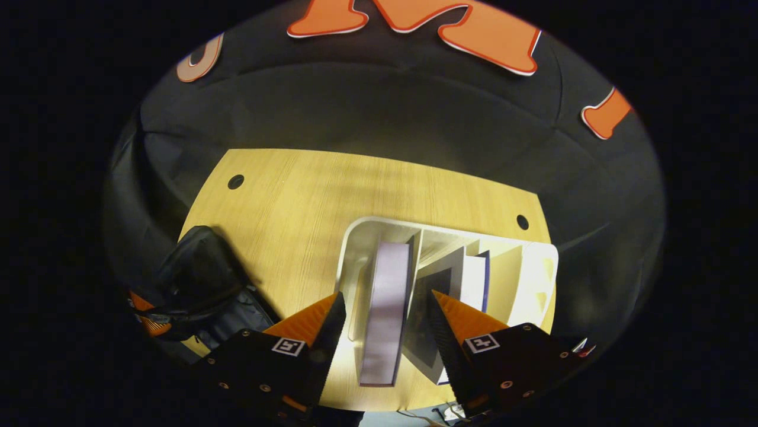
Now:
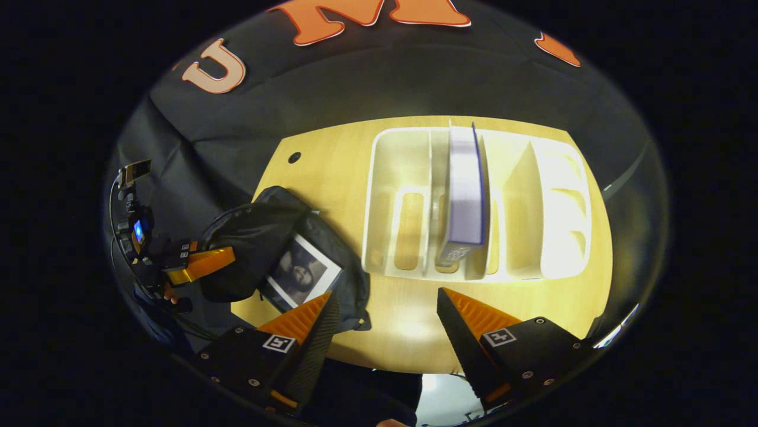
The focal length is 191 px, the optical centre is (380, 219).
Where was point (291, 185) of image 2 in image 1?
[227, 222]
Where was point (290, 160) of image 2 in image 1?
[231, 184]
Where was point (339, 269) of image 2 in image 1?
hidden
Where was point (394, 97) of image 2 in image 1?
[374, 134]
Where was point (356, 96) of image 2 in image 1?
[328, 121]
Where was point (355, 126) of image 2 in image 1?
[313, 155]
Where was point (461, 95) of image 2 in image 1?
[452, 150]
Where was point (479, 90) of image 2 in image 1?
[477, 149]
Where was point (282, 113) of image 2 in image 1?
[236, 121]
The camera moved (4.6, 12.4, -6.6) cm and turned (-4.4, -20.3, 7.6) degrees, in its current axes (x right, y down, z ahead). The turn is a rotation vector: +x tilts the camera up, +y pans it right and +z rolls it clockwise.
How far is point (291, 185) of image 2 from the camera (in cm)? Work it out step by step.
In image 1: (227, 222)
Lens distortion: too large to triangulate
Depth ≈ 51.3 cm
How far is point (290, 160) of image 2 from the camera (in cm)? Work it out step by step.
In image 1: (231, 184)
Lens distortion: too large to triangulate
Depth ≈ 56.7 cm
